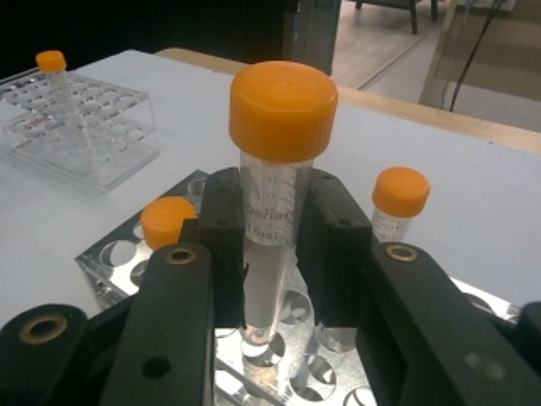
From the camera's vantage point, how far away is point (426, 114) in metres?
0.54

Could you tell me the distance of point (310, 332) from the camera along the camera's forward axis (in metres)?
0.16

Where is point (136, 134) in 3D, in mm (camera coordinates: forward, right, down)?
(364, -137, -70)

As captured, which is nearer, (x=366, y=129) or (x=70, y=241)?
(x=70, y=241)

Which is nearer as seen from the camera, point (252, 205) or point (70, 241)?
point (252, 205)

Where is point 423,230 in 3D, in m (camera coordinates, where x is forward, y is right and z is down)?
(0.324, 0.130, 0.024)

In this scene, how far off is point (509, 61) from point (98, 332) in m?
1.63

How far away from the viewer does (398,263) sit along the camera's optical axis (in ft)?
0.24

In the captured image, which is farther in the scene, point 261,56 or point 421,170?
point 261,56

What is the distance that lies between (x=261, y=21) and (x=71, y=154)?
138.5 cm

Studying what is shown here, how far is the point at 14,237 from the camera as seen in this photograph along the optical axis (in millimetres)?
296

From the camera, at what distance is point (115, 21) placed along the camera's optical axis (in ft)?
3.34

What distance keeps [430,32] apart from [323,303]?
377.1cm

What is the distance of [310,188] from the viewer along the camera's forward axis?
0.09m

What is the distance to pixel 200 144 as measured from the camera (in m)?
0.42

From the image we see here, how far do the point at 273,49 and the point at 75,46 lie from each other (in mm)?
895

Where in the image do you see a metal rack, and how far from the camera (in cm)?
[105, 254], 19.3 cm

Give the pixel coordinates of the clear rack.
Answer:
(75, 132)

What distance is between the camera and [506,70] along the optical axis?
1363 mm
